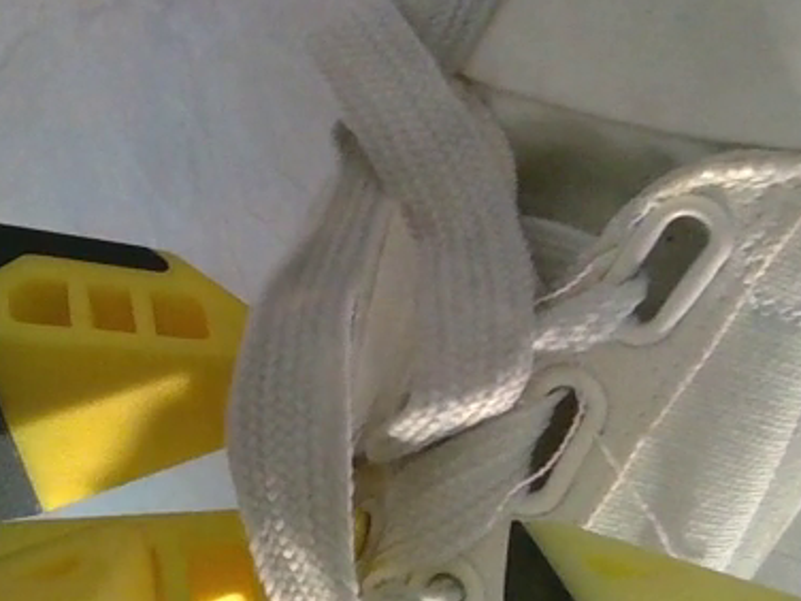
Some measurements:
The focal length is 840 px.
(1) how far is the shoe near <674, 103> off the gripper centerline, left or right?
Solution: Around 1.9 inches right.
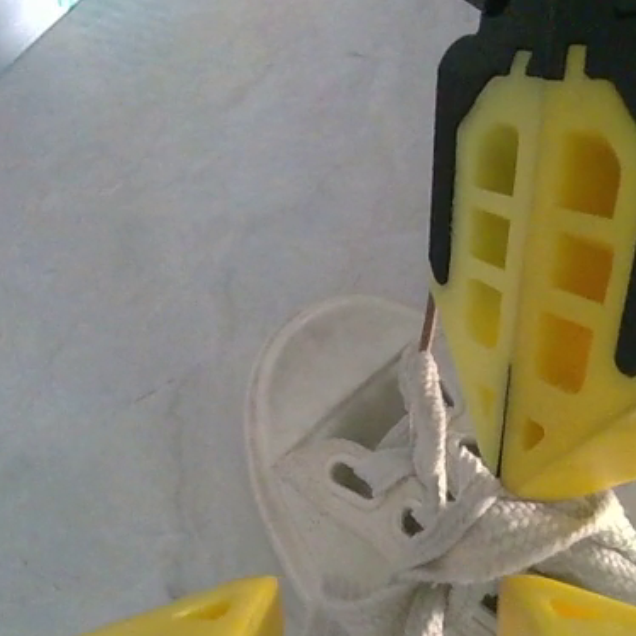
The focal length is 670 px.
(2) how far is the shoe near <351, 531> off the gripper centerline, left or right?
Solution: Around 0.4 inches left.
